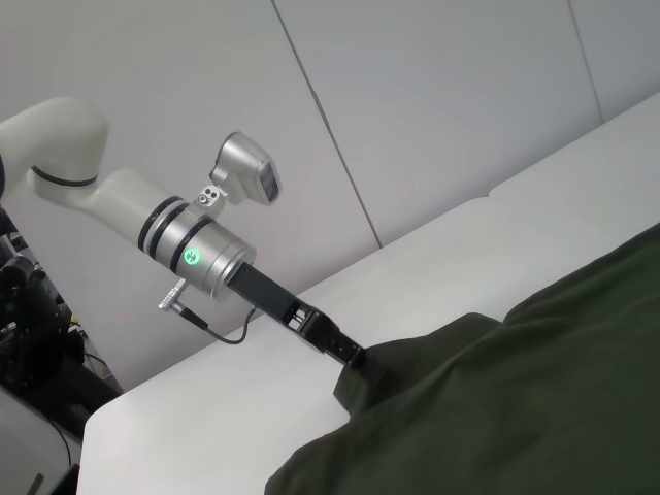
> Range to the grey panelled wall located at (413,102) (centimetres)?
85.6 cm
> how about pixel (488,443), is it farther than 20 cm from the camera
yes
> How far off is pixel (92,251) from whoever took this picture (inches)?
30.7 in
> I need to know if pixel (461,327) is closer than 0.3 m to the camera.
no
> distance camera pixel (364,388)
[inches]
21.6 in
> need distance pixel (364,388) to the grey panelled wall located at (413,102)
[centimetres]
45.3 cm
